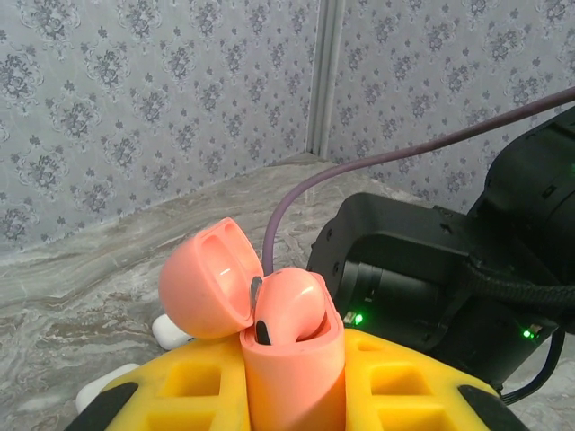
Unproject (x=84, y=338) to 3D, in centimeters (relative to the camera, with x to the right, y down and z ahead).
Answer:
(-22.1, 13.5, 38.4)

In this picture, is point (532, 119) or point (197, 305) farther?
point (532, 119)

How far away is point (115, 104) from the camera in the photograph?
0.54 metres

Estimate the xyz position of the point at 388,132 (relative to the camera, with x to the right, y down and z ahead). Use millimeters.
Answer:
(238, -193, 814)

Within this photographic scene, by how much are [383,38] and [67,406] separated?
31.92 inches

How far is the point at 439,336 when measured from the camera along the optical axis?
166 mm

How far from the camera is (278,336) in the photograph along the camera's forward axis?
0.07 metres

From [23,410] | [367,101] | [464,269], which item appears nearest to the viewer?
[464,269]

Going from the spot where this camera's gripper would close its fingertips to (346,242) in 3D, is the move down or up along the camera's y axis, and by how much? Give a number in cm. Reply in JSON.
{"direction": "up", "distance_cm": 2.2}

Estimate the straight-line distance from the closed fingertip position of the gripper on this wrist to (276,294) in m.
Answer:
0.03

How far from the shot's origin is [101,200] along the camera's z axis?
57.7 cm

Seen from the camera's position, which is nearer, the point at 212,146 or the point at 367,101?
the point at 212,146

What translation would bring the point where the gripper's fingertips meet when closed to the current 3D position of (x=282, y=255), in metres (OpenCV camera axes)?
(-0.007, 0.026, 0.443)

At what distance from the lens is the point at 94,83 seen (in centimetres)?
50.2

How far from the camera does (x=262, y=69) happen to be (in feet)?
2.38

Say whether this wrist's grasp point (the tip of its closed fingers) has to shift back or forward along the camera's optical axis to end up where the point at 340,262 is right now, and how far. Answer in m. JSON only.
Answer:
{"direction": "forward", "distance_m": 0.070}

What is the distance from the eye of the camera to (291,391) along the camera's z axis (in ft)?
0.20

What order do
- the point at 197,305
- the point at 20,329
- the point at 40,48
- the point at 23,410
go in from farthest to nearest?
the point at 40,48, the point at 20,329, the point at 23,410, the point at 197,305

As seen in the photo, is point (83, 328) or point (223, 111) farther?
point (223, 111)

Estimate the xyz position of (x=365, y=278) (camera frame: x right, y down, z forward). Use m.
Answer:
(0.036, 0.029, 0.161)

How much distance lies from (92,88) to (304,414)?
567 mm

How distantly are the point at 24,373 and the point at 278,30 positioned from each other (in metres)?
0.69

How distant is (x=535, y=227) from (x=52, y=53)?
55.2 cm

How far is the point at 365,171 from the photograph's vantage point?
885 mm

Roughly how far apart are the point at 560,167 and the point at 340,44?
0.78m

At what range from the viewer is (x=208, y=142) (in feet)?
2.29

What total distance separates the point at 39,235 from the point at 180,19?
1.308ft
